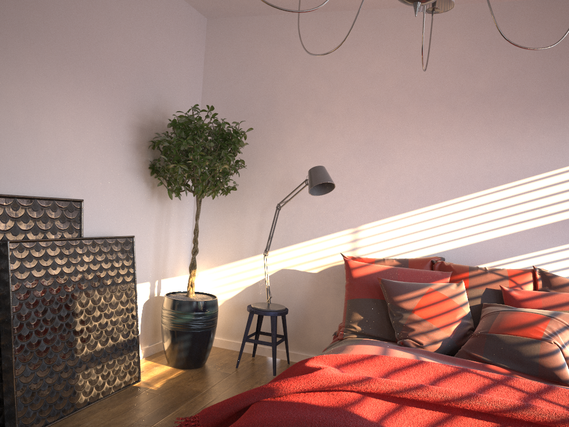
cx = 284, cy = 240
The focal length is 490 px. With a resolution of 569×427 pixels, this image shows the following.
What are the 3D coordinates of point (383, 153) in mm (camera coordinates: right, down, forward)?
(785, -687, 3894)

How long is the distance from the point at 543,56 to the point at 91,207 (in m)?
3.30

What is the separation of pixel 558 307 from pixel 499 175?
1.10m

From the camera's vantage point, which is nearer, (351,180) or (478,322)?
(478,322)

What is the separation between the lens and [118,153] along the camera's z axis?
345 cm

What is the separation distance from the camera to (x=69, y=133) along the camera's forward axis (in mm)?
3004

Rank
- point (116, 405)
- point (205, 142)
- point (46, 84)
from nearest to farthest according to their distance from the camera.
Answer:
point (46, 84)
point (116, 405)
point (205, 142)

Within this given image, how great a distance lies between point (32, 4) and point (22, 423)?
2.23 metres

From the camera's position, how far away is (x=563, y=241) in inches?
137

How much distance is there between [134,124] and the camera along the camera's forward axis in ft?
11.7

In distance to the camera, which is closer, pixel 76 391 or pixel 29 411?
pixel 29 411

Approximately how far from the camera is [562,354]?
2.57 m

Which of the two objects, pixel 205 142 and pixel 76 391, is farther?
pixel 205 142

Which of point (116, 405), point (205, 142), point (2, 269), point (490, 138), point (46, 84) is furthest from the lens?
point (205, 142)

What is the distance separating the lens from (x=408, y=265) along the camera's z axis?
359 cm

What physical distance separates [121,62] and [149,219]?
1168 mm

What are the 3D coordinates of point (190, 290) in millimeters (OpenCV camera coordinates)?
(-739, 391, 3859)

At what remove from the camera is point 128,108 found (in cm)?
349

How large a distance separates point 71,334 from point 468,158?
2.98 meters

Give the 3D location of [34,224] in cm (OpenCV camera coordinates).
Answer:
(-138, -9, 272)

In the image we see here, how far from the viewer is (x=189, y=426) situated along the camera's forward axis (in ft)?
7.28

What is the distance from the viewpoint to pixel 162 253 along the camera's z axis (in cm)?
408

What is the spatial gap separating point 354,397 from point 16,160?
215 centimetres
